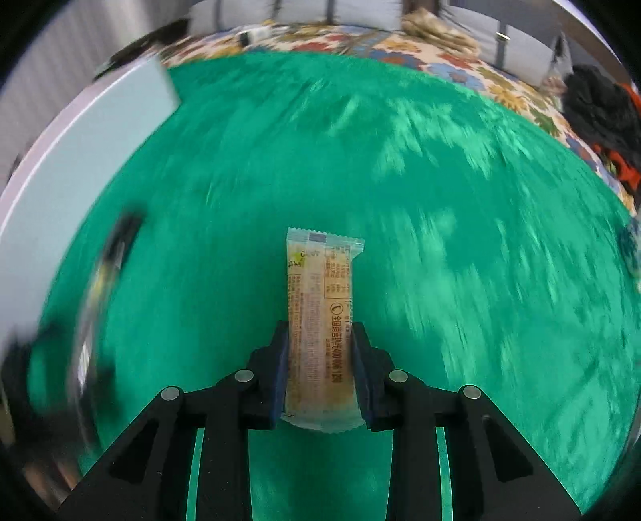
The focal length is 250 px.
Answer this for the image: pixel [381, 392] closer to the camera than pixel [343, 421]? Yes
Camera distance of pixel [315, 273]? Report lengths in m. ~0.119 m
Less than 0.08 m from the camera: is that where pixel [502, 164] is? No
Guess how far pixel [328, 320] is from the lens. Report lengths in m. ~0.109 m
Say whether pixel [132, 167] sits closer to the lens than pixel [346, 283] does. No
